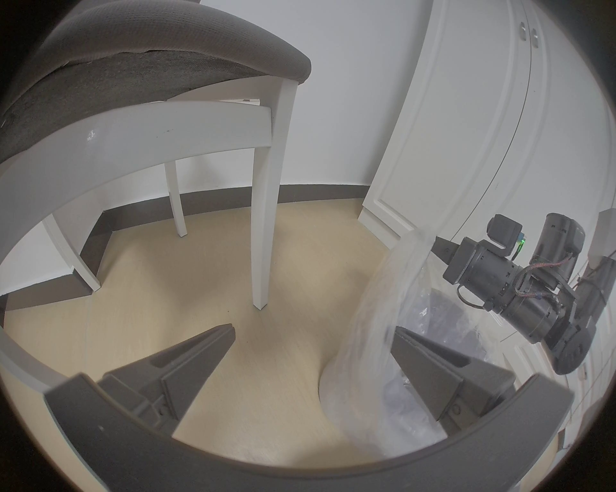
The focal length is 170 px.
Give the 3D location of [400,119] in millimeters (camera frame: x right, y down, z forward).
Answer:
(354, -486, 480)

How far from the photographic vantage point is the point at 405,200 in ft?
1.865

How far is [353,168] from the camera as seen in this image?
0.842m

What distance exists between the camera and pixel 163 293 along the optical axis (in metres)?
0.328

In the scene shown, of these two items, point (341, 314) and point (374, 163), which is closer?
point (341, 314)

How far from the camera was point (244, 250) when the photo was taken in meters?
0.504

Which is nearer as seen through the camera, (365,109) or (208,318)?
(208,318)

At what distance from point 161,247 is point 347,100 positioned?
897mm

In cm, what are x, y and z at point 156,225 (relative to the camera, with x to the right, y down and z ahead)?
(-55.8, -7.9, 47.7)

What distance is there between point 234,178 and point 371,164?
0.767m

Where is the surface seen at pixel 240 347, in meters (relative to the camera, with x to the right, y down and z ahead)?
(-0.140, 0.212, 0.301)

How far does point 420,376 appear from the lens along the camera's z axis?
2.13 inches

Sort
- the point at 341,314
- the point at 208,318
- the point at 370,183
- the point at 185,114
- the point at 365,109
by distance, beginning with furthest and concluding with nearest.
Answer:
the point at 370,183
the point at 365,109
the point at 341,314
the point at 208,318
the point at 185,114

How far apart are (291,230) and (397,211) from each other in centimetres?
43.0

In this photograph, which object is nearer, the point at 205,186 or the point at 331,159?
the point at 205,186

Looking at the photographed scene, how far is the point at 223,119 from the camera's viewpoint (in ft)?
0.312

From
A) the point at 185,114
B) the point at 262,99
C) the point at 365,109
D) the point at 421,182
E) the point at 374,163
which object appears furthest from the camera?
the point at 374,163

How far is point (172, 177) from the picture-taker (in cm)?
34.9

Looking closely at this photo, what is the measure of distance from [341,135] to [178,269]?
2.693 ft

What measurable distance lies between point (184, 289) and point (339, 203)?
32.41 inches

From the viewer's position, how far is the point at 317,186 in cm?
81.1

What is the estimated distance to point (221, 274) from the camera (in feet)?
1.372

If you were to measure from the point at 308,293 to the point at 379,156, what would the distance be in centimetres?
90.2
